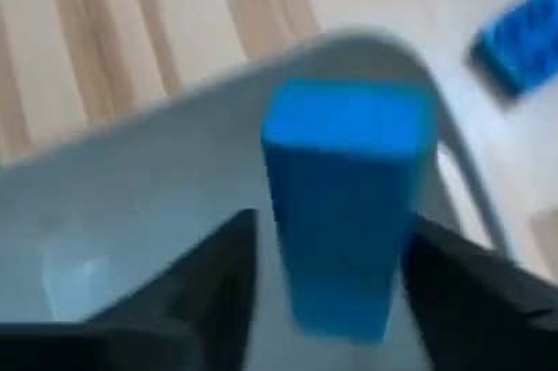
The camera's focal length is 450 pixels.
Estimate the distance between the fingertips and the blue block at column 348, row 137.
4.6 cm
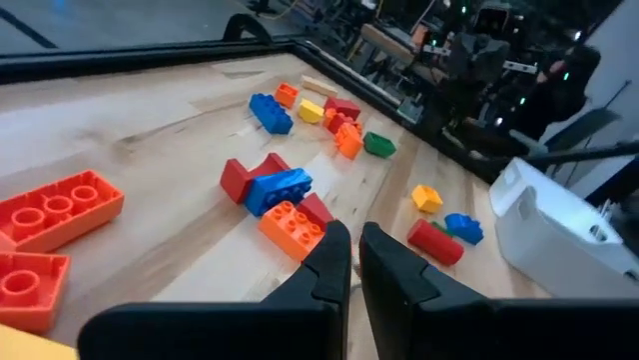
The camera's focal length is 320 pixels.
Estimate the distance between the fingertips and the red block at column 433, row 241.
29.8 cm
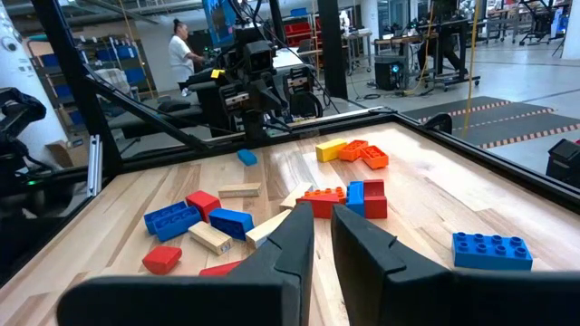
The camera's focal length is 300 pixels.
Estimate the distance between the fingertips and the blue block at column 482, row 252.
26.3 cm
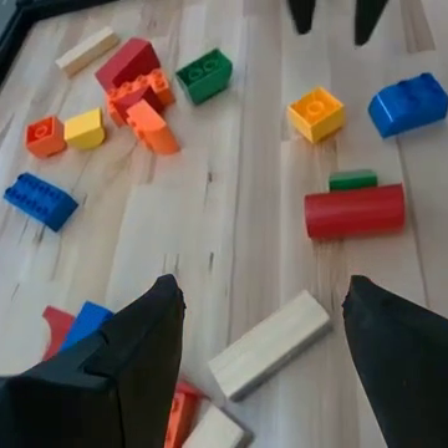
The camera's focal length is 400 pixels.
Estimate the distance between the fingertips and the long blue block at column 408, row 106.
24.4 cm
